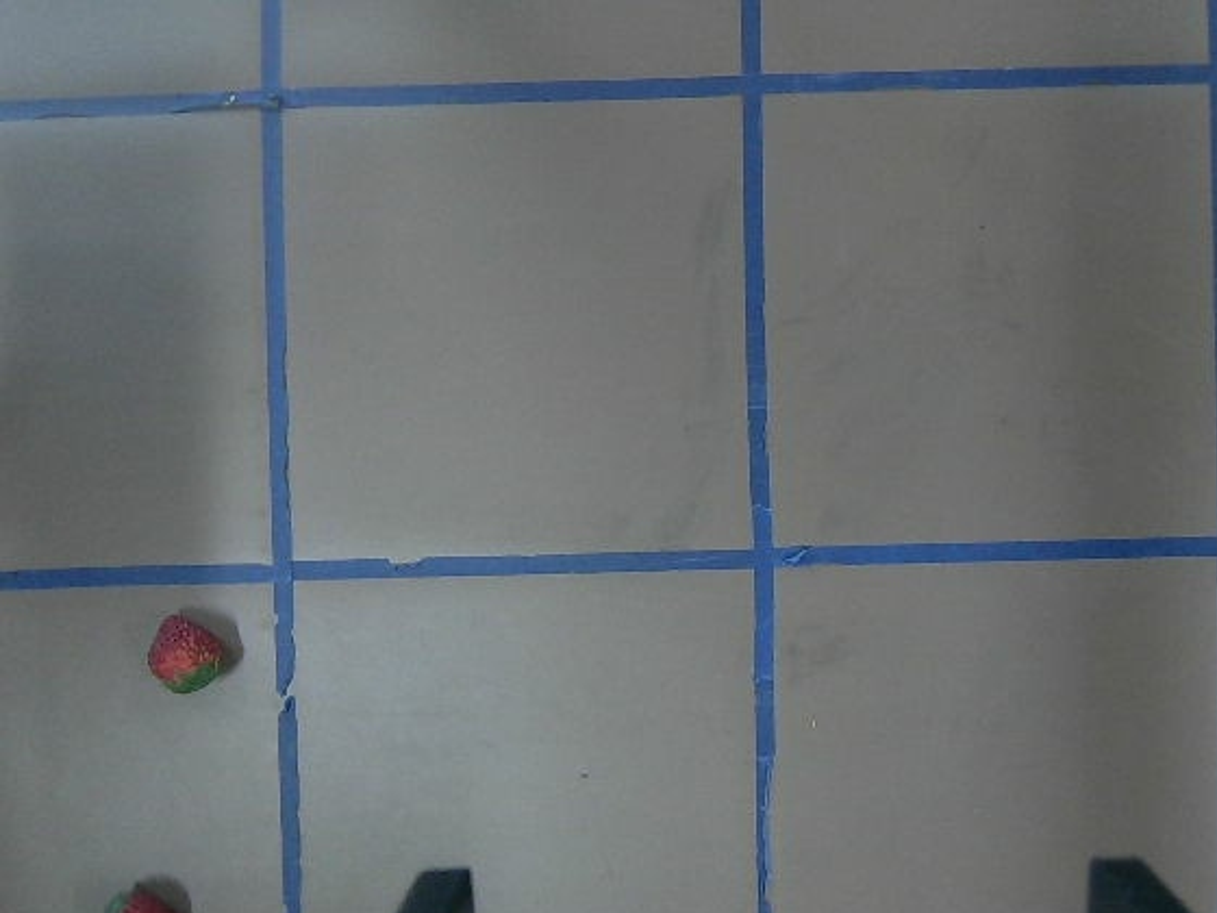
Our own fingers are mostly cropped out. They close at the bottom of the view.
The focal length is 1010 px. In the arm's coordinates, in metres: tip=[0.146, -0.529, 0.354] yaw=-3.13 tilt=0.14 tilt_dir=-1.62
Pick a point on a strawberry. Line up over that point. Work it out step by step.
Strawberry: pixel (185, 653)
Where the gripper would land: (726, 664)
Error right in the image ≈ -0.260 m
Error up in the image ≈ 0.015 m
Image right, in the arm's axes = (cos(yaw), sin(yaw)) = (cos(-3.13), sin(-3.13)) = (-1.000, -0.012)
Image up, in the arm's axes = (-sin(yaw), cos(yaw)) = (0.012, -1.000)
Move = error right · image right + error up · image up = -0.260 · (-1.000, -0.012) + 0.015 · (0.012, -1.000) = (0.260, -0.012) m
Goal = tip + move = (0.146, -0.529) + (0.260, -0.012) = (0.406, -0.541) m
Distance to move = √(0.260² + (-0.012)²) = 0.260 m
Lined up before the move (within 0.02 m)? 0.260 ≥ 0.02, so no
